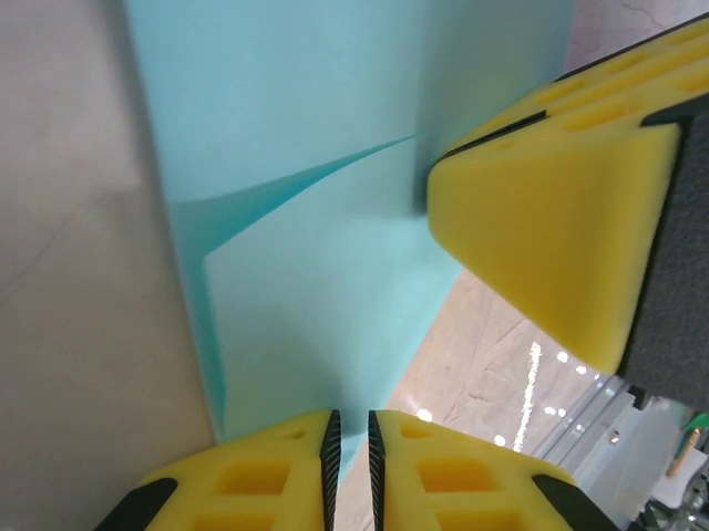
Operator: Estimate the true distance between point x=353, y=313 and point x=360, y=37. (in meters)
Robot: Roughly 0.048 m.
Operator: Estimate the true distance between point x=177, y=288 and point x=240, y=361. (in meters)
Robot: Roughly 0.018 m.
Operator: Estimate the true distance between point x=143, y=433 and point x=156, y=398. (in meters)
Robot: Roughly 0.006 m.
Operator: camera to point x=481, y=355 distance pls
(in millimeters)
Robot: Its depth is about 129 mm.
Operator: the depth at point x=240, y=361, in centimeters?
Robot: 7.2 cm, roughly.
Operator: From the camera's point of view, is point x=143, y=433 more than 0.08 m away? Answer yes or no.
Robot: no
